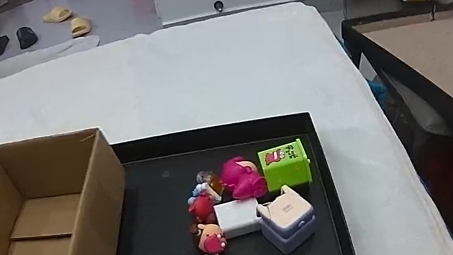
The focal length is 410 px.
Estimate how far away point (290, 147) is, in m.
0.417
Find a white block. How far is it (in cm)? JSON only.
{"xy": [236, 218], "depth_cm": 40.4}
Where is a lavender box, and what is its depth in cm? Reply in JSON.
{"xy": [287, 226], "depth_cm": 36.0}
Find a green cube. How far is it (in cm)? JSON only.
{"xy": [285, 163], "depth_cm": 40.5}
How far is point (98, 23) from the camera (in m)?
1.981
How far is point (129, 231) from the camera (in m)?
0.443
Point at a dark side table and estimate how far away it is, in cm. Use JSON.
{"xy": [444, 53], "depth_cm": 58.9}
